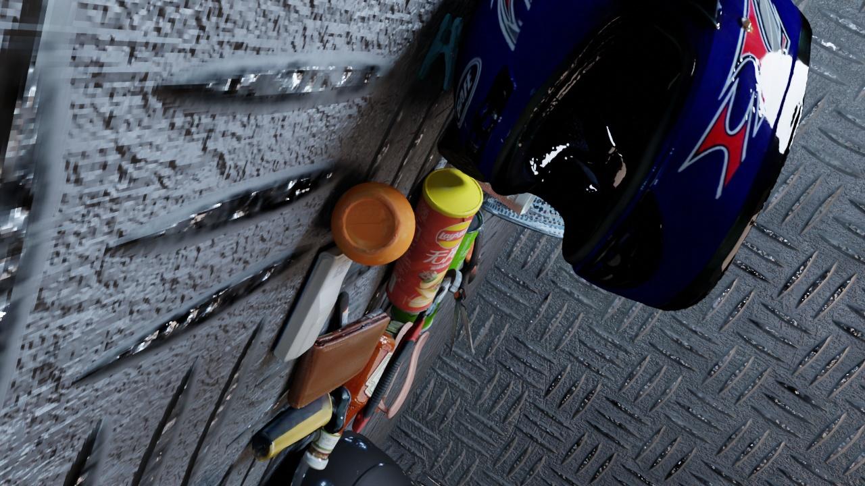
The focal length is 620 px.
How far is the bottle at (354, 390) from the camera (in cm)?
86.2
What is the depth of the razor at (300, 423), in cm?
75.8
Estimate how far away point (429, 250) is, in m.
0.75
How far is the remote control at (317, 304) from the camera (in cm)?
56.2
